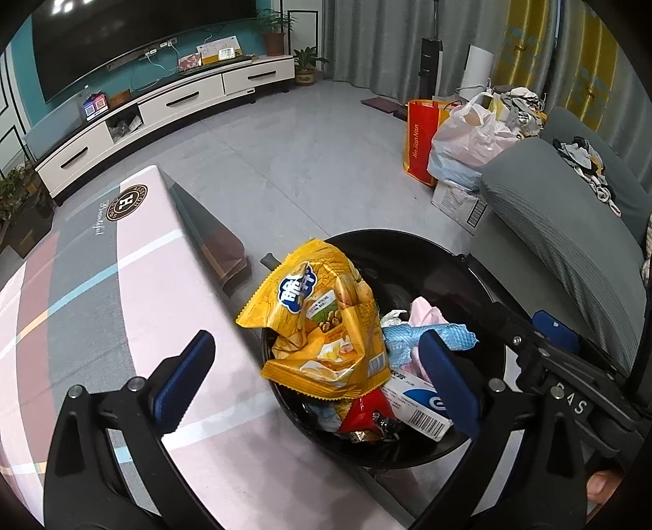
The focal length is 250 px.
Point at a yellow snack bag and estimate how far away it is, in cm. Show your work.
Pixel: (316, 301)
Opposite edges: (272, 348), (374, 300)
Apparent span = √((374 − 272)² + (348 − 300)²) = 113 px
Physical span ≈ 9.0 cm
Depth = focal length × physical span / apparent span = 250 × 9.0 / 113 = 19.9 cm
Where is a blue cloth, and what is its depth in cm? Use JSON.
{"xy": [401, 337], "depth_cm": 22.8}
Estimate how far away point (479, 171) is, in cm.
64.8
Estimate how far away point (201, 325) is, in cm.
19.7
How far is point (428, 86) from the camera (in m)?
1.18
